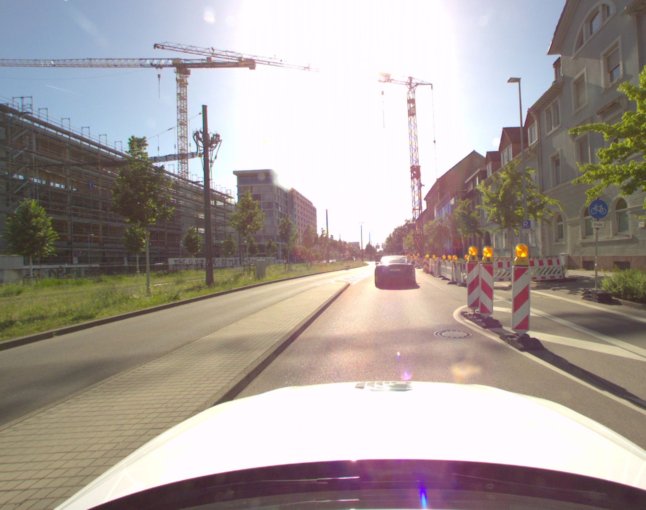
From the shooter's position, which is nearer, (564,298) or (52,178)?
(564,298)

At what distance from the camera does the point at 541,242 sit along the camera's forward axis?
22.0m

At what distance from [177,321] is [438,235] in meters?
36.7

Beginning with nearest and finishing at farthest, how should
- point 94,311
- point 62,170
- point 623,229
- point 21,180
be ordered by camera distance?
1. point 94,311
2. point 623,229
3. point 21,180
4. point 62,170

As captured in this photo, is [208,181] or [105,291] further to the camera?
[208,181]

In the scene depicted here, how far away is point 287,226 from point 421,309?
2687 centimetres

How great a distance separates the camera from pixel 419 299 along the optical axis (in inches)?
423

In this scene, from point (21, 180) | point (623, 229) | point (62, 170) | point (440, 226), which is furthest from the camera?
point (62, 170)

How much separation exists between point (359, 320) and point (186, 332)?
3616 millimetres

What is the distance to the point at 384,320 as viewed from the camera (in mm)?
7625

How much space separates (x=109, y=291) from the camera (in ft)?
29.7

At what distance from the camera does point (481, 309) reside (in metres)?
6.86

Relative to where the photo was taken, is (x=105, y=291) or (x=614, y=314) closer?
(x=614, y=314)

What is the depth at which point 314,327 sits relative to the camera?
7.24m

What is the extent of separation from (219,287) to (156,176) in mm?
5102

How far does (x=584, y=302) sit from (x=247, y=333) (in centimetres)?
874

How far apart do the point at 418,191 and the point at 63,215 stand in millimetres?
48293

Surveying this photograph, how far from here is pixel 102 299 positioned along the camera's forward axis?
29.7 feet

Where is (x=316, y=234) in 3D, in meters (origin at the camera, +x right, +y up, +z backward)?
(-0.49, 2.51, -44.24)

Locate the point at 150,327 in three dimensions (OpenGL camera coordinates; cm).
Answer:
(-375, -160, -850)

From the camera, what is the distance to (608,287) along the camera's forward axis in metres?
8.88

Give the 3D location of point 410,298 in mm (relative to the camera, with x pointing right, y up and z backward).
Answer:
(2949, -1418, -11058)

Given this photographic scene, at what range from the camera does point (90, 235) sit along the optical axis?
65654mm
